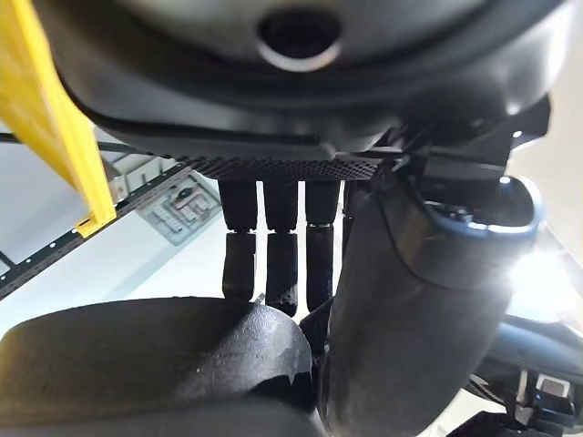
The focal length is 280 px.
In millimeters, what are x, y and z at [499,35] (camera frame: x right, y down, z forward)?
(31, -31, 43)

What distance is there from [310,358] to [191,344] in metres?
0.044

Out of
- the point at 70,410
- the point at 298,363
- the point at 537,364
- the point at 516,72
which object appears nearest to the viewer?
the point at 516,72

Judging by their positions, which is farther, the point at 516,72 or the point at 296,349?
the point at 296,349

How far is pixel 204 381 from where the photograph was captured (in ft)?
0.260

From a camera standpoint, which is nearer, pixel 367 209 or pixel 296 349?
pixel 367 209

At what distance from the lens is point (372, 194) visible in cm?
7.3

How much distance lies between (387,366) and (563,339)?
5.63 inches

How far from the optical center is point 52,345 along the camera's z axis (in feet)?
0.264

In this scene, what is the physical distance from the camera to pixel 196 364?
8.1cm

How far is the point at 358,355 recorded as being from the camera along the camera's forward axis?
8.2cm

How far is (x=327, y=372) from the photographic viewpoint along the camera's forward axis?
0.095 meters

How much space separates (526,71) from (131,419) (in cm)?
11.6

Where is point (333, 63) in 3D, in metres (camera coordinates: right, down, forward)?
(0.006, -0.030, 0.049)

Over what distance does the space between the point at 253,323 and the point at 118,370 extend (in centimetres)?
4.0

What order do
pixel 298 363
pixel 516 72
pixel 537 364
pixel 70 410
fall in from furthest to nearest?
pixel 537 364 → pixel 298 363 → pixel 70 410 → pixel 516 72

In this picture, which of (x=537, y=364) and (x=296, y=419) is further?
(x=537, y=364)

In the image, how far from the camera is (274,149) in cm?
6.5

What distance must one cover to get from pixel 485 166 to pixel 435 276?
0.025 metres

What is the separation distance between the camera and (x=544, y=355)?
0.486ft

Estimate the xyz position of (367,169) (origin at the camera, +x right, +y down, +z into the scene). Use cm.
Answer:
(2.1, -1.9, 8.6)

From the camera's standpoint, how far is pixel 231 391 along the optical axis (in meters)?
0.080

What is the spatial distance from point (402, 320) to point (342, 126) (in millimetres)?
49
